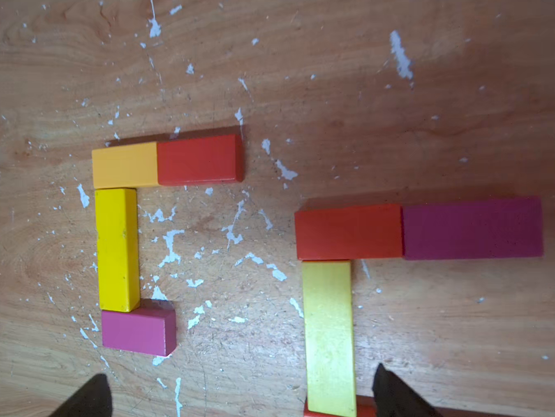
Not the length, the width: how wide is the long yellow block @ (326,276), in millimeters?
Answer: 28
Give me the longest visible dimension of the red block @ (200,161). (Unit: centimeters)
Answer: 6.3
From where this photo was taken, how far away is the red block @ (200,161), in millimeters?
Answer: 190
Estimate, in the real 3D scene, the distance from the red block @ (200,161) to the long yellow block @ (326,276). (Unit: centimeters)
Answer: 10.8
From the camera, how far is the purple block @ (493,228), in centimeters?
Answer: 14.1
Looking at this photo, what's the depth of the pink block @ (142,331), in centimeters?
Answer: 21.3
